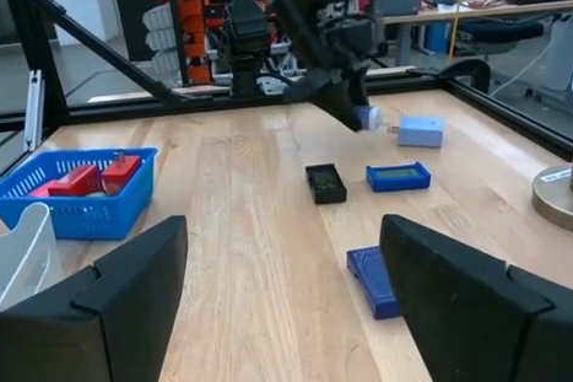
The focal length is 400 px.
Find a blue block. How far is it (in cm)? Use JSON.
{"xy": [363, 259], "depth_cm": 31.4}
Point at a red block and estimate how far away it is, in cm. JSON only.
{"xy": [118, 172], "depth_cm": 40.7}
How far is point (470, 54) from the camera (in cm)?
281.8
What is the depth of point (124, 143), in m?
0.630
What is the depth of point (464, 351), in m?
0.071
